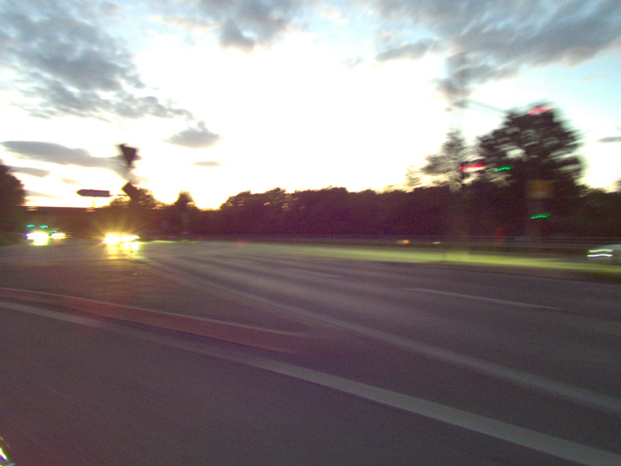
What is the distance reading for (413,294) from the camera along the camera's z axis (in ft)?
28.1

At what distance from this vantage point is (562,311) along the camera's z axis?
21.9 feet

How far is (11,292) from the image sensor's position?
28.4ft

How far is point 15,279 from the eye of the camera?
34.7 ft

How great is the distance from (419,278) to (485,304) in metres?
3.77

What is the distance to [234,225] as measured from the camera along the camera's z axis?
2939 inches

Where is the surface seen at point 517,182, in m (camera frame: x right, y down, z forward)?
(16.97, -4.03, 33.69)

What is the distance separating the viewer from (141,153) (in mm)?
7797

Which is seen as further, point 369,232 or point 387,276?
point 369,232

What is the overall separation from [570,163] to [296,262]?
78.8 feet

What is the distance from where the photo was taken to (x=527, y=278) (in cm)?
1058

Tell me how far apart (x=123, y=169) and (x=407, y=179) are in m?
37.8

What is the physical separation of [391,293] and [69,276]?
9290mm

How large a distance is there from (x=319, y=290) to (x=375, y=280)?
2.27 m

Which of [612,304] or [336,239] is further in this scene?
[336,239]

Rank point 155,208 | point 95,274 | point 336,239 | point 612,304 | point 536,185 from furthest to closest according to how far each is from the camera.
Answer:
1. point 155,208
2. point 336,239
3. point 536,185
4. point 95,274
5. point 612,304

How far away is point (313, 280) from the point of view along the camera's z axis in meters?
11.3

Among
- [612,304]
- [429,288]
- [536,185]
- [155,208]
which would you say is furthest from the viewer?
[155,208]

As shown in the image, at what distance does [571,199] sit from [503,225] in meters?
6.32

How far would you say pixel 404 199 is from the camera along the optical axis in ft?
139

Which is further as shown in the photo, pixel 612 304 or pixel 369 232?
pixel 369 232

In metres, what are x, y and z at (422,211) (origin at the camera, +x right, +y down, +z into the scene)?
(11.50, -2.15, 41.68)

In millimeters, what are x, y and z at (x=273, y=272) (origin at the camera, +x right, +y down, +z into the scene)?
(-1270, 1322, 13584)
